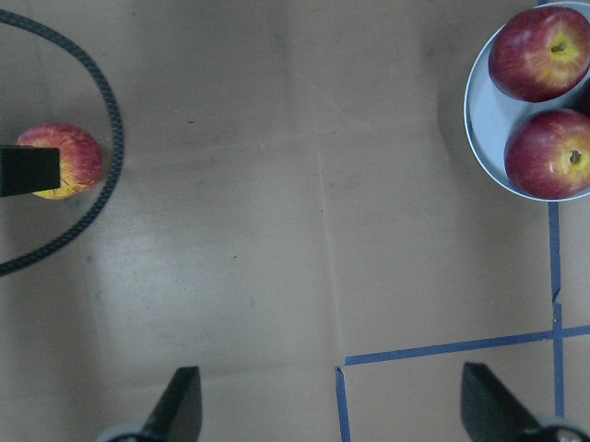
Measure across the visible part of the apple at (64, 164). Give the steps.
Real span ~ 6.3 cm
Edge pixels: (51, 124), (74, 193)
Span in the image = sqrt((74 - 51)**2 + (193 - 124)**2) = 73 px
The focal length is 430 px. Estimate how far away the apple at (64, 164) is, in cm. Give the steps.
Distance = focal length * real span / span in the image = 430 * 6.3 / 73 = 37.1 cm
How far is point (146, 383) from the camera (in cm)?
45.8
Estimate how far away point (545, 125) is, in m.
0.368
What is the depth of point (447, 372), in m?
0.461
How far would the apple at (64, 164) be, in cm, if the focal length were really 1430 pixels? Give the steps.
Distance = focal length * real span / span in the image = 1430 * 6.3 / 73 = 123.4 cm
